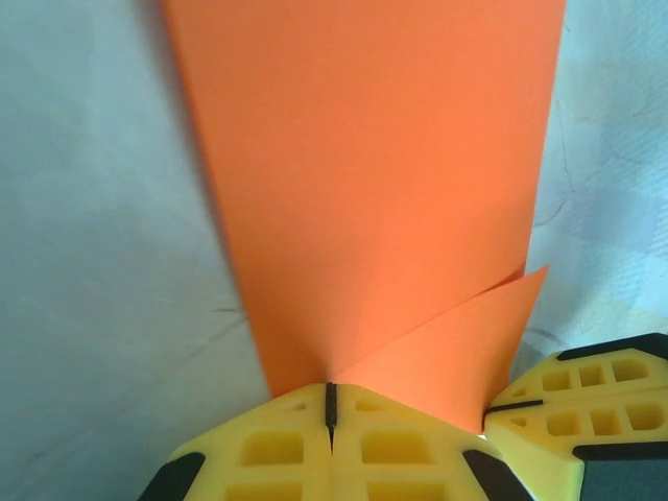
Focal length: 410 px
- Which of these two is further from the camera: the surface at (488,420), the surface at (476,182)? Return JSON.
- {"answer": "surface at (488,420)"}
- Compute the depth of the surface at (631,81) in camera coordinates. (Unit: centimetres) Return JSON.
- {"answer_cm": 15.8}
- Estimate the real-world distance between the surface at (614,191) and the surface at (260,403). (Unit: centimetres) Return JSON.
- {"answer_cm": 18.5}
- Report the depth value at the surface at (614,191). (Unit: centimetres) Return JSON.
- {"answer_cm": 18.4}
